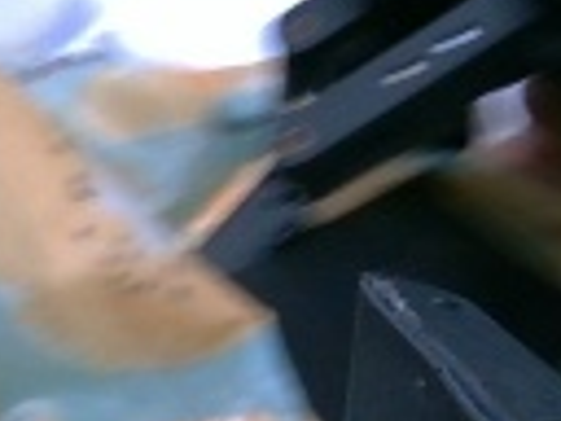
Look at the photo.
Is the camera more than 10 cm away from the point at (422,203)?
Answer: Yes
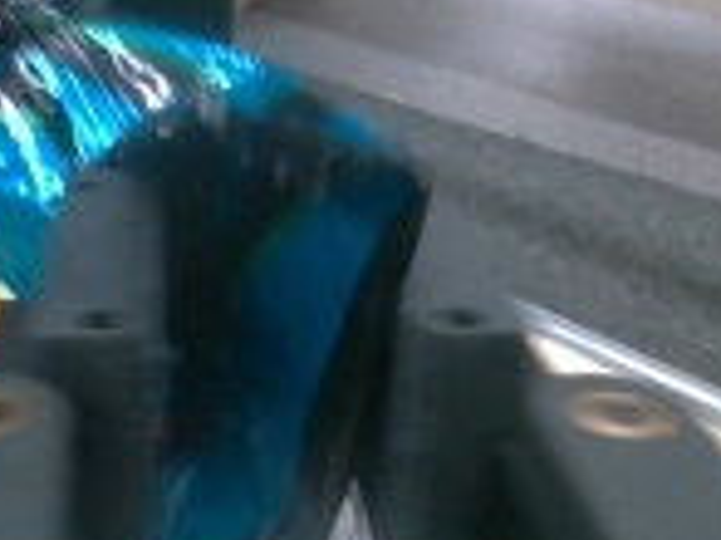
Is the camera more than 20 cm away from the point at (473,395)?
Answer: No
